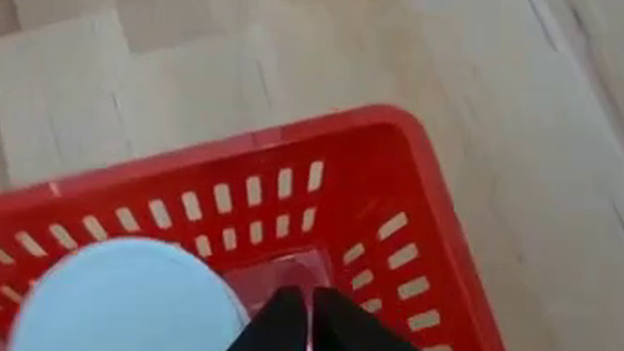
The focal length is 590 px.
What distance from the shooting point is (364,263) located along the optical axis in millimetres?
143

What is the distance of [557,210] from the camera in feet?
0.589

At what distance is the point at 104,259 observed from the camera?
0.089 m

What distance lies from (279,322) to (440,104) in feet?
0.390

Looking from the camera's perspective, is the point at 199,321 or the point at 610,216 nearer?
the point at 199,321

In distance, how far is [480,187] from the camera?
179 millimetres

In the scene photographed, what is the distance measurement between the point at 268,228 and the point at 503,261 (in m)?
0.071

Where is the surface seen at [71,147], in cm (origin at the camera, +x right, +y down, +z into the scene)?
(-7.2, -0.8, 17.0)

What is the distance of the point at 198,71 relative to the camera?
183 millimetres

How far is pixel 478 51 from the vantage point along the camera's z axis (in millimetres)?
195

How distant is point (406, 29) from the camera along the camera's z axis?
0.195 m

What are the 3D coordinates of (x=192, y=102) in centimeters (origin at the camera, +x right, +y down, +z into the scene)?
(-3.7, -2.2, 17.9)

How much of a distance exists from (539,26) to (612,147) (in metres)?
0.045

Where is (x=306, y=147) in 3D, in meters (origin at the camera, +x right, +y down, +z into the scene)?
(-0.001, -0.005, 0.119)

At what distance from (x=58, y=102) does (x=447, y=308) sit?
5.07 inches

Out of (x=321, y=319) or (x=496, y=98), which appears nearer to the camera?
(x=321, y=319)

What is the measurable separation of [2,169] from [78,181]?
0.073 metres

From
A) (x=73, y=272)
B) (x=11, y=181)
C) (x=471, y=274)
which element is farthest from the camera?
(x=11, y=181)

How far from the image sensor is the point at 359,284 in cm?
14.9

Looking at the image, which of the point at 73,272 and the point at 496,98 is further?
the point at 496,98

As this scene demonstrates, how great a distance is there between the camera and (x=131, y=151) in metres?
0.171

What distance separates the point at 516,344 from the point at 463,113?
0.070 m

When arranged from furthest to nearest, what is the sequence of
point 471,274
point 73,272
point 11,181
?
point 11,181
point 471,274
point 73,272
